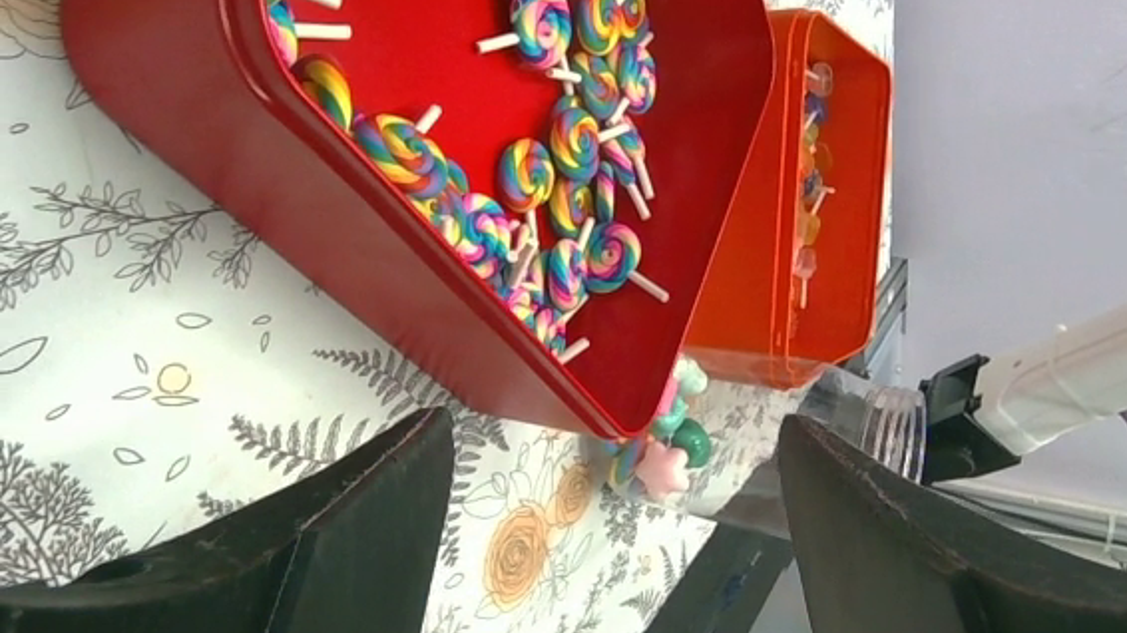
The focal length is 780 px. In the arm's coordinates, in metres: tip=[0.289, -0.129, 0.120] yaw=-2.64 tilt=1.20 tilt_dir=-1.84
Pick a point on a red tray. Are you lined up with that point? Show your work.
Red tray: pixel (162, 0)
Going straight down, the gripper lands at: (265, 375)
Offset right in the image ≈ -0.044 m
Offset up in the image ≈ 0.078 m
Image right, in the arm's axes = (cos(yaw), sin(yaw)) = (cos(-2.64), sin(-2.64)) = (-0.877, -0.481)
Image up, in the arm's axes = (-sin(yaw), cos(yaw)) = (0.481, -0.877)
Move = offset right * image right + offset up * image up = -0.044 * (-0.877, -0.481) + 0.078 * (0.481, -0.877) = (0.076, -0.047) m
New position = tip + move = (0.289, -0.129) + (0.076, -0.047) = (0.365, -0.176) m
Distance to move = sqrt(0.076^2 + (-0.047)^2) = 0.089 m
Lined up (within 0.02 m)? 0.089 >= 0.02, so no
